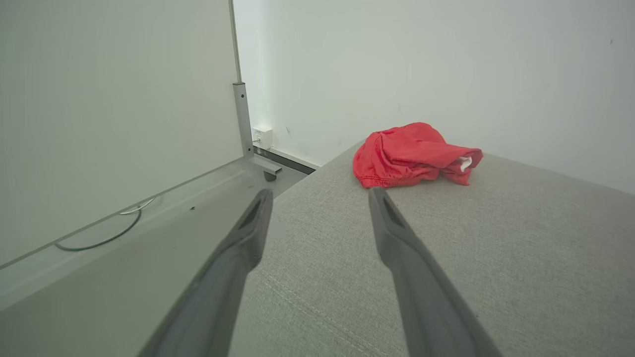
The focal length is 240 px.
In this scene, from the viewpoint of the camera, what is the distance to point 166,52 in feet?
2.21

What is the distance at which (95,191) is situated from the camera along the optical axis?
0.66 metres

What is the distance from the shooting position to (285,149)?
1098 millimetres

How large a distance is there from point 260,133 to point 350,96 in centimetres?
48.4

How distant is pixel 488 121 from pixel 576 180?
278 mm

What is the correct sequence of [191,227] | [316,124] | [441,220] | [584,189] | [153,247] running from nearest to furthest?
[441,220]
[584,189]
[153,247]
[191,227]
[316,124]

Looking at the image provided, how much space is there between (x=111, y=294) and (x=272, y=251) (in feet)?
1.90

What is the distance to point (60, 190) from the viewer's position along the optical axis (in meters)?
0.59

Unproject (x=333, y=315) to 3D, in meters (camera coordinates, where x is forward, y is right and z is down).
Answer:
(0.225, 0.015, 0.121)

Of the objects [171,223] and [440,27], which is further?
[171,223]

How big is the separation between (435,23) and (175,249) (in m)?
0.96

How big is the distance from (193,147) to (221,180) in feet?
0.80

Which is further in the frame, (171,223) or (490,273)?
(171,223)

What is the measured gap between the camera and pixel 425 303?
63 millimetres

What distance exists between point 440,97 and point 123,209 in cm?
100.4

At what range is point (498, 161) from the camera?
44.4cm

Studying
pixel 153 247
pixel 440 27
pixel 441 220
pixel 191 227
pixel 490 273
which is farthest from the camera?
pixel 191 227

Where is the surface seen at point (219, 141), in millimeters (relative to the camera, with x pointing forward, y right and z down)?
(913, -375, -180)

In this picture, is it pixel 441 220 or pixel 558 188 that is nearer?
pixel 441 220

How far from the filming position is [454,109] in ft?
2.13

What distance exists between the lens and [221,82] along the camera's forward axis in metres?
0.83

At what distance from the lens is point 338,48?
0.77m

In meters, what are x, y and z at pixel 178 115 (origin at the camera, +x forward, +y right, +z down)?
(0.760, -0.447, -0.236)
